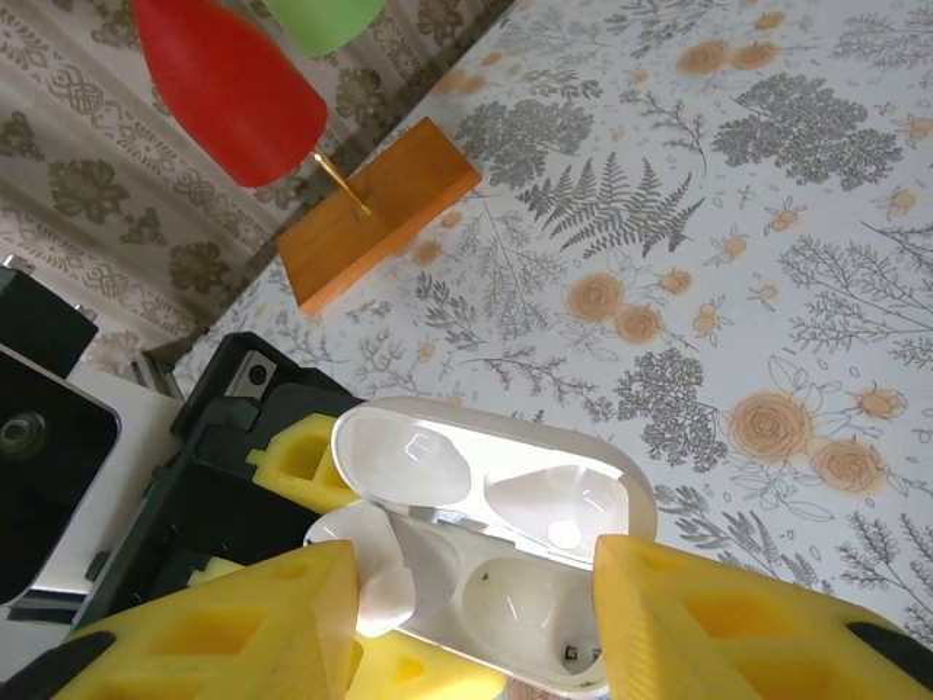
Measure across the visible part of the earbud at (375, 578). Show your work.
True size ~ 2.4 cm
Edges: (333, 510), (402, 622)
Apparent size = sqrt((402 - 333)**2 + (622 - 510)**2) = 132 px
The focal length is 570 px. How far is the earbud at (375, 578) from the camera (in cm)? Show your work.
Depth = focal length * true size / apparent size = 570 * 2.4 / 132 = 10.4 cm
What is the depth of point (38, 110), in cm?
51.7
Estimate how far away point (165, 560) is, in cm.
13.3
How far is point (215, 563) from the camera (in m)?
0.120
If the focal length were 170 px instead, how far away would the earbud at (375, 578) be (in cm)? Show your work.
Depth = focal length * true size / apparent size = 170 * 2.4 / 132 = 3.1 cm
